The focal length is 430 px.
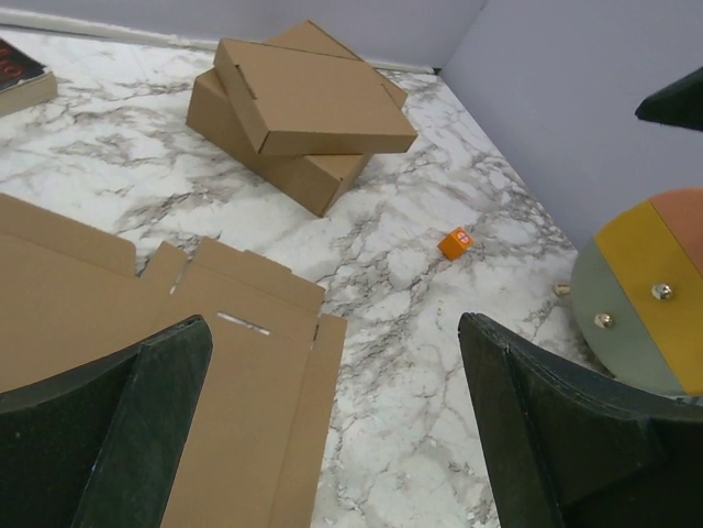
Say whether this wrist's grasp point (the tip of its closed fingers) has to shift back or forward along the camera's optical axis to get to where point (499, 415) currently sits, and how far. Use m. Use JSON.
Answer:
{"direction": "back", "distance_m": 0.037}

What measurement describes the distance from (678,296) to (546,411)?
517 mm

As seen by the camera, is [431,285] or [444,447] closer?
[444,447]

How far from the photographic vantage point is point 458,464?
0.405m

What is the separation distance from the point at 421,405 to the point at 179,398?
335mm

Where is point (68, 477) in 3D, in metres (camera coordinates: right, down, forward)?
(-0.050, 0.036, 0.075)

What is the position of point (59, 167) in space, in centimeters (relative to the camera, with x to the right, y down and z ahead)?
(-26.3, -9.1, 37.9)

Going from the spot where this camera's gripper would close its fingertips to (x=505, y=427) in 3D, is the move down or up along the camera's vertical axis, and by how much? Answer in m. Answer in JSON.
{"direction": "down", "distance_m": 0.021}

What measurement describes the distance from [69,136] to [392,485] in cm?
43.2

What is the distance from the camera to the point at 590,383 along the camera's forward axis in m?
0.084

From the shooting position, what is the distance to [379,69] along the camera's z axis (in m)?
0.777

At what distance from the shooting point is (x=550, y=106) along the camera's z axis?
0.772m

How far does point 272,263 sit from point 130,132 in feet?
0.657

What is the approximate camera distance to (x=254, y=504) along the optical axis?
1.012ft

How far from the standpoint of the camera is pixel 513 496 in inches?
4.05

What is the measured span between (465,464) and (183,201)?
372 mm

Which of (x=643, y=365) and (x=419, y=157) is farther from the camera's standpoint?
(x=419, y=157)

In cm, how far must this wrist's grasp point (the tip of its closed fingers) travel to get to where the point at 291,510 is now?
23.5

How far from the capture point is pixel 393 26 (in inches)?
29.54

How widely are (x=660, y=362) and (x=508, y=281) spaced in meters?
0.199

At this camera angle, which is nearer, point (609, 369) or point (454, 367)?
point (454, 367)

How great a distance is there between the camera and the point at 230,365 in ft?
1.165

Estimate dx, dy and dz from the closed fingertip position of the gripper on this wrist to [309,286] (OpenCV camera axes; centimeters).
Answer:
(-3.9, -0.2, 28.2)

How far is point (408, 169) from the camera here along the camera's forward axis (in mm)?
633

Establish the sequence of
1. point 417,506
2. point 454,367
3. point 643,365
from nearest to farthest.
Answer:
point 417,506
point 454,367
point 643,365

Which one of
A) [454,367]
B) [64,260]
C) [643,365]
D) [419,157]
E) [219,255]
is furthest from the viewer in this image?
[419,157]

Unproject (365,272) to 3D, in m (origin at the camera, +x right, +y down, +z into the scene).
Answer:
(0.011, 0.003, 0.483)
